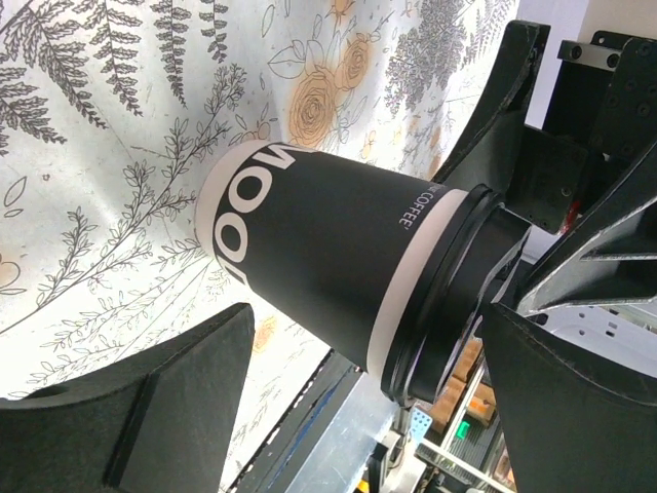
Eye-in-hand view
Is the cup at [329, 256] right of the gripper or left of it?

Looks like left.

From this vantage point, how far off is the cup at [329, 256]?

The camera is 6.1 inches from the cup at [329, 256].

